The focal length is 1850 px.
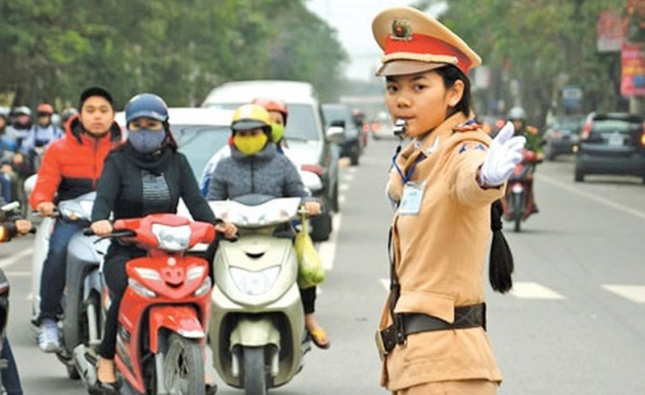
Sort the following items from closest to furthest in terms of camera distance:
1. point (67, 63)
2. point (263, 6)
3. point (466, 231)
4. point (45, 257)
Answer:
point (466, 231) < point (45, 257) < point (67, 63) < point (263, 6)

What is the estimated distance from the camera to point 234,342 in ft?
31.9

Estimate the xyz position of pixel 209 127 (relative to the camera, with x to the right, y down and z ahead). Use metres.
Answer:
(-0.91, -0.56, 14.94)

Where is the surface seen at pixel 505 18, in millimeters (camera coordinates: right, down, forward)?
(7088, -6944, 71638)

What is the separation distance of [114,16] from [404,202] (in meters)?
37.2

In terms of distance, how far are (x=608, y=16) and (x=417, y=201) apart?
48.7 m

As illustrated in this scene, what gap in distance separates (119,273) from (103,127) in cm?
224

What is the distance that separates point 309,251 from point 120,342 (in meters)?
1.87

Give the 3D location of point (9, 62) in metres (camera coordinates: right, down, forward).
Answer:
(-6.63, -2.86, 39.13)

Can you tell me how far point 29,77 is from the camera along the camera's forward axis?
1613 inches

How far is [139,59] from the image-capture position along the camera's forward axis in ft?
158

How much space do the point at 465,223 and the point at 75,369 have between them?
6.13m

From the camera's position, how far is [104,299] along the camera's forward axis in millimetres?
9230

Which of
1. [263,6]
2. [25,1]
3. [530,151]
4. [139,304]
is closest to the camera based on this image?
[139,304]

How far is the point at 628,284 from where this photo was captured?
17.8 m

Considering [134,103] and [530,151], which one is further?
[530,151]

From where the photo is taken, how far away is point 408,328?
5305 millimetres

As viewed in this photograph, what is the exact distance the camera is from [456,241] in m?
5.24

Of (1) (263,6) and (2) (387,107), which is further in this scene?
(1) (263,6)

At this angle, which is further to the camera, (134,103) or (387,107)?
(134,103)

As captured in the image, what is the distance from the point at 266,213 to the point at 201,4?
4472 centimetres

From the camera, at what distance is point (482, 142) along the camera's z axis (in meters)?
5.20

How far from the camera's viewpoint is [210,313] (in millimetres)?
9734
